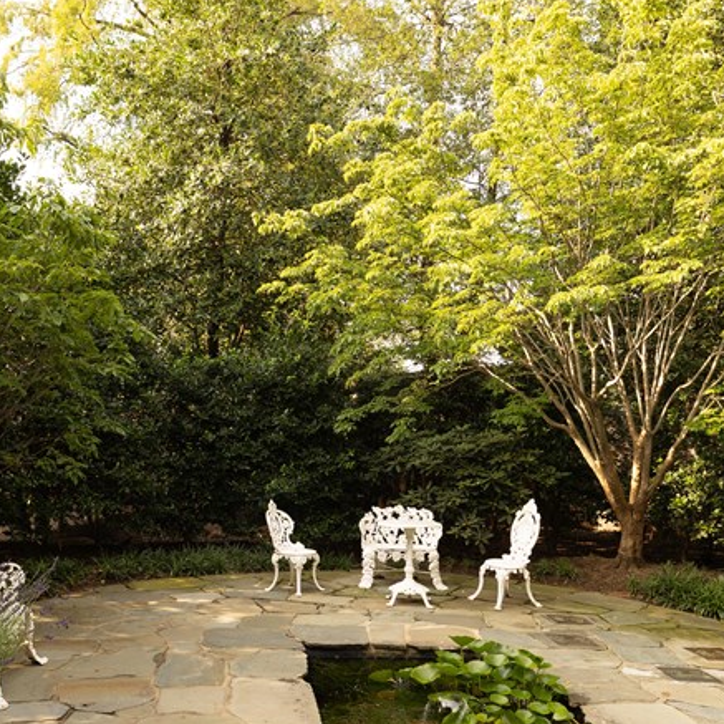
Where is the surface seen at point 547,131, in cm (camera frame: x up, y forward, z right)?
(219, 673, 177)

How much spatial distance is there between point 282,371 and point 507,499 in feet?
11.0

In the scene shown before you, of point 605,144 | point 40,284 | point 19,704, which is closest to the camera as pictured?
point 19,704

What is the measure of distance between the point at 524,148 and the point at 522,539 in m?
3.92

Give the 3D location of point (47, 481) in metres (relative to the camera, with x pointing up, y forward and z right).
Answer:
(-1.37, 7.46, -3.60)

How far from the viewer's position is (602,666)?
4894 millimetres

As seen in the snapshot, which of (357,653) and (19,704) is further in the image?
(357,653)

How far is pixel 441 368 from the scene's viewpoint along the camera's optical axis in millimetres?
7927

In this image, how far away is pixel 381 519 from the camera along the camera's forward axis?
7.41 meters

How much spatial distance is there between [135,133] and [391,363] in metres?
6.08

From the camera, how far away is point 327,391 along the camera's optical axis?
925 centimetres

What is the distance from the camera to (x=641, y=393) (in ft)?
26.5

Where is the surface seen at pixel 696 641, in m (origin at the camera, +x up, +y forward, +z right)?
(-2.41, 5.74, 2.87)

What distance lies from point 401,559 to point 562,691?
373cm

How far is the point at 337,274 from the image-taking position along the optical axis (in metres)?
8.21

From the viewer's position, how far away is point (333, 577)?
7.98m

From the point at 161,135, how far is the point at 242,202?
170cm

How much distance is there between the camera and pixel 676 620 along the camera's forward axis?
6447mm

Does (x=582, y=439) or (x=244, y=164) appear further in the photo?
(x=244, y=164)

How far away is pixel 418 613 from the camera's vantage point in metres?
6.30

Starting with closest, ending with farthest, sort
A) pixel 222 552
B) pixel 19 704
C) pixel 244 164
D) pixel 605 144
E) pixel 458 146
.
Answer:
1. pixel 19 704
2. pixel 605 144
3. pixel 222 552
4. pixel 244 164
5. pixel 458 146

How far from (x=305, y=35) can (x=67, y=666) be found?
10925 millimetres

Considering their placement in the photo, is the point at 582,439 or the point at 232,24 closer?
the point at 582,439
